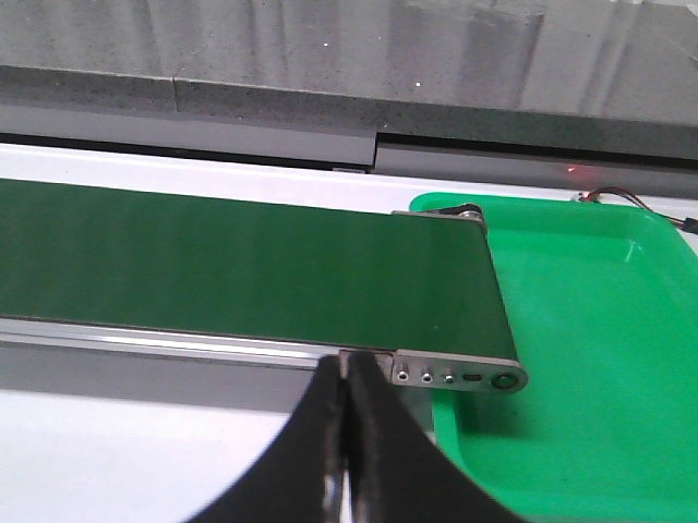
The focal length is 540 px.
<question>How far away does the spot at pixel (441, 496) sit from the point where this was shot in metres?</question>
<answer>0.065</answer>
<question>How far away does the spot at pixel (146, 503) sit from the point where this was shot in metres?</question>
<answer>0.311</answer>
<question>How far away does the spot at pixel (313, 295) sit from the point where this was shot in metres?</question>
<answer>0.359</answer>
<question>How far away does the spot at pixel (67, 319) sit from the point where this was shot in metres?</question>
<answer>0.325</answer>
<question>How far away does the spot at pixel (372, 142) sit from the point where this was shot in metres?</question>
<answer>0.610</answer>
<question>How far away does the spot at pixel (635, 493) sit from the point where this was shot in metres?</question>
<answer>0.333</answer>
